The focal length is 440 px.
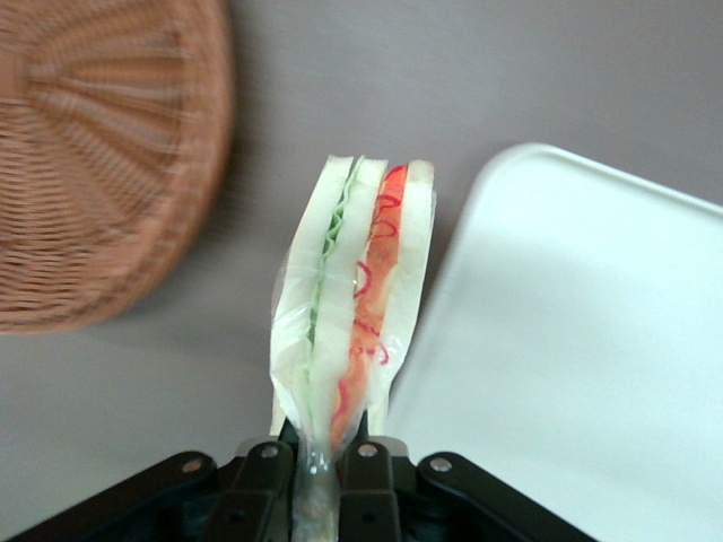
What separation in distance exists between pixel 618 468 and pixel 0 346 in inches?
18.15

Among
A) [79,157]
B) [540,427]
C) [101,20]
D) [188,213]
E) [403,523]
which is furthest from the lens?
[540,427]

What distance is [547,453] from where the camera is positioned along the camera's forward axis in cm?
30.9

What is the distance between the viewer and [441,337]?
29.1 cm

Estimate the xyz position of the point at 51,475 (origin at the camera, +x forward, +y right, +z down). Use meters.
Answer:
(0.360, -0.259, 0.164)

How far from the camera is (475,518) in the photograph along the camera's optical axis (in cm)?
9.3

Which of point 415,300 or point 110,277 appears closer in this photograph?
point 415,300

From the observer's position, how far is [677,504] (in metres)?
0.310

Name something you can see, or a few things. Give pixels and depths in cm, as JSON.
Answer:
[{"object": "cream tray", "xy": [586, 350], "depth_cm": 28.5}, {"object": "reddish-brown basket", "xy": [92, 157], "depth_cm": 26.5}, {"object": "sandwich", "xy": [354, 305], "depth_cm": 14.5}]

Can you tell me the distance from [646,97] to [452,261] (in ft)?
0.458

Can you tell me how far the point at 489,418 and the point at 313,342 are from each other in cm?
21.2

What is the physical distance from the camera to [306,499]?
12.2 centimetres

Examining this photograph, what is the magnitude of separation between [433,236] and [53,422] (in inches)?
12.94

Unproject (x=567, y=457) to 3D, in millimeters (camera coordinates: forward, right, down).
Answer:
(309, 144, 128)

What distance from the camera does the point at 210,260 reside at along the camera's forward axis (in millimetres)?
291

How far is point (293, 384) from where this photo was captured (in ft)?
0.438

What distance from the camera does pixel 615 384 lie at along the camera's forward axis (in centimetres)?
28.9

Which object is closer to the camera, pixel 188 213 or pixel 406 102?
pixel 188 213
